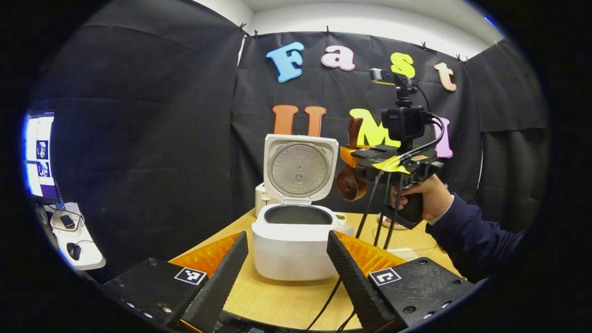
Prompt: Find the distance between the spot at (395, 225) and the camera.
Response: Somewhere near 24.7in.

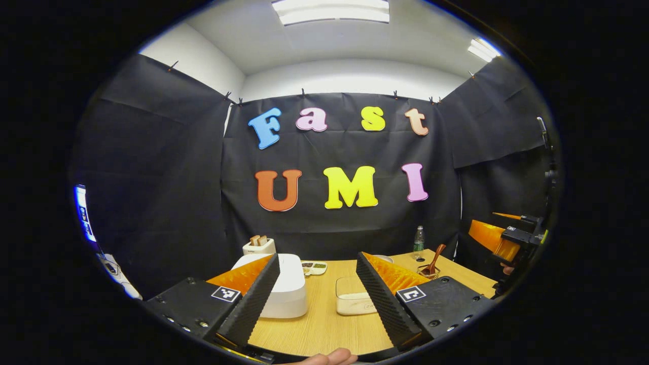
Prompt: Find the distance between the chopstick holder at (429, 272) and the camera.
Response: Somewhere near 17.3in.

